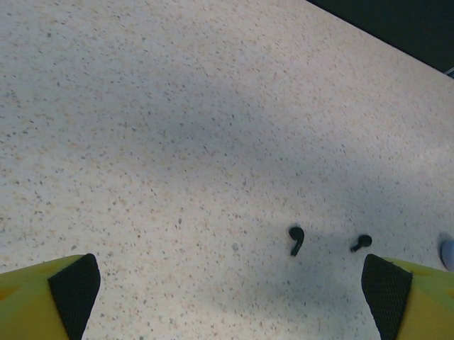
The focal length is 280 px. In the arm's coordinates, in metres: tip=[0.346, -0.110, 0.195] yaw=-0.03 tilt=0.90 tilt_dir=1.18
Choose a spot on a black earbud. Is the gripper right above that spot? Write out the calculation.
Black earbud: pixel (296, 233)
Where the gripper would land: (150, 269)
Offset right in the image: about 0.156 m
Offset up in the image: about 0.040 m
Image right, in the arm's axes = (cos(yaw), sin(yaw)) = (cos(-0.03), sin(-0.03)) = (1.000, -0.030)
Image up, in the arm's axes = (-sin(yaw), cos(yaw)) = (0.030, 1.000)
Move = offset right * image right + offset up * image up = 0.156 * (1.000, -0.030) + 0.040 * (0.030, 1.000) = (0.157, 0.035) m
New position = tip + move = (0.346, -0.110) + (0.157, 0.035) = (0.503, -0.075) m
Distance to move = sqrt(0.157^2 + 0.035^2) = 0.161 m
Lined up (within 0.02 m)? 0.161 >= 0.02, so no
